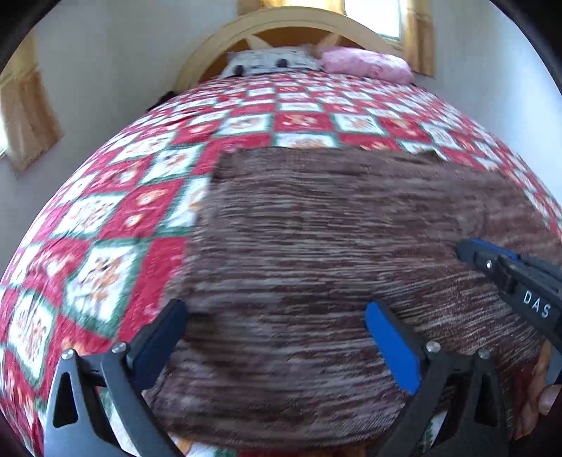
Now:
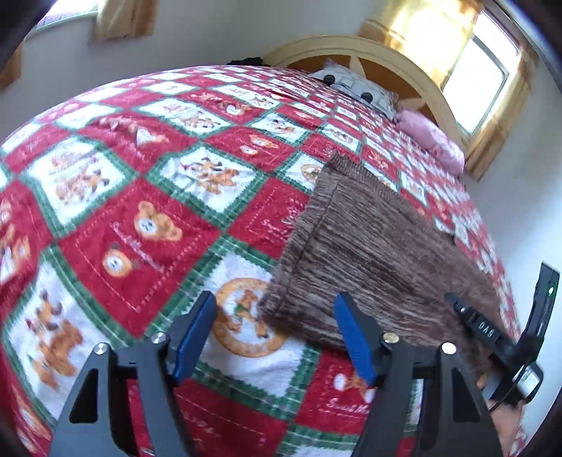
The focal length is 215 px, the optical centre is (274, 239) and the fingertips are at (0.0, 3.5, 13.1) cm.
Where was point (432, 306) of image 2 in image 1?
[438, 288]
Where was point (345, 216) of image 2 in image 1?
[228, 246]
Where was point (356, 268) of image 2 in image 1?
[258, 324]
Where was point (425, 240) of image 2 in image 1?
[388, 189]
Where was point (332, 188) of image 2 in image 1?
[213, 212]
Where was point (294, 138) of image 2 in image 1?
[185, 166]
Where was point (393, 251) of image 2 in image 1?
[332, 246]
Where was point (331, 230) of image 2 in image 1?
[203, 289]
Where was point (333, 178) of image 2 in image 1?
[217, 193]
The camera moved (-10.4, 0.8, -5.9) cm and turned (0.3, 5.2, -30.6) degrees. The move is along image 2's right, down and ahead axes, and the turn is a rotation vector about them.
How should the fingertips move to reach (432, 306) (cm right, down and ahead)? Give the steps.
Same point in image 1: (438, 288)
Lens distortion: too large to triangulate
Estimated depth ≈ 16.6 cm
Right of the camera ≈ 15.9 cm
Down from the camera ≈ 6.7 cm
From the fingertips = (right, down, depth) − fingertips = (15.9, 6.7, 16.6) − (0.0, 3.5, 13.1) = (15.9, 3.2, 3.5) cm
Between the fingers? no
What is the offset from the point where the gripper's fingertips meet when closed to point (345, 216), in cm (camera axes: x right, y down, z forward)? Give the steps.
Same point in image 1: (228, 246)
Lens distortion: small
Without the rotation = (228, 246) rotated by (-0.3, -5.2, 30.6) degrees = (211, 217)
Disparity in x = 211 − 345 = -134 px
Pixels from centre = 211 − 274 = -63 px
Depth = (focal length × move right − pixels from centre × move ahead) ÷ disparity = (215 × (-10.4) − (-63) × (-5.9)) ÷ (-134) = (-2236 − 371.7) ÷ (-134) = -2607.7 ÷ (-134) = 19.5 cm
Right of the camera ≈ 6.7 cm
Down from the camera ≈ -2.2 cm
From the fingertips = (right, down, depth) − fingertips = (6.7, -2.2, 19.5) − (0.0, 3.5, 13.1) = (6.7, -5.7, 6.4) cm
Between the fingers? no
